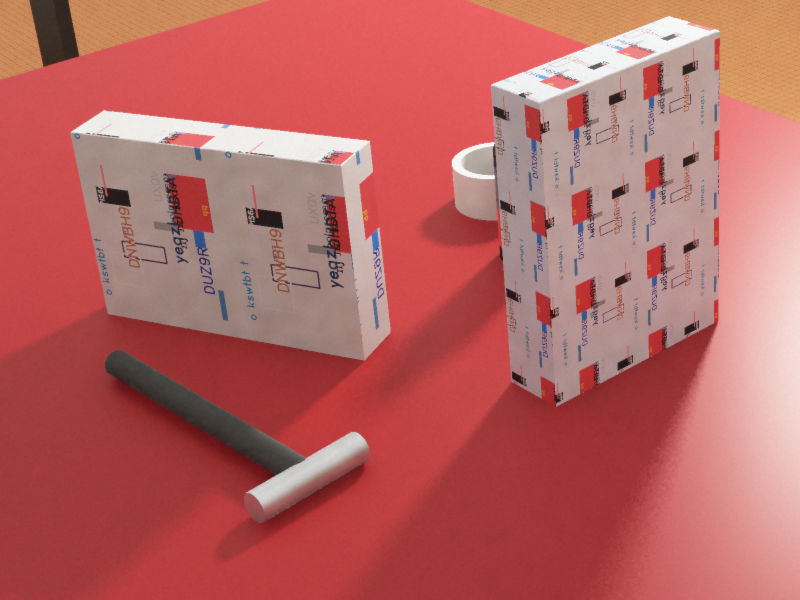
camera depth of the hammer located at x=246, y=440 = 1.3 metres.
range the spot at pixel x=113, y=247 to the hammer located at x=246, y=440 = 0.3 metres.
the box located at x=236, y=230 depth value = 1.5 metres.
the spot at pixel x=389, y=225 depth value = 1.7 metres.
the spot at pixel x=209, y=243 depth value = 1.5 metres.
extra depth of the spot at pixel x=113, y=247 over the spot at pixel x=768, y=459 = 0.3 metres.
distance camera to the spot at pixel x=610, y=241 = 1.3 metres.
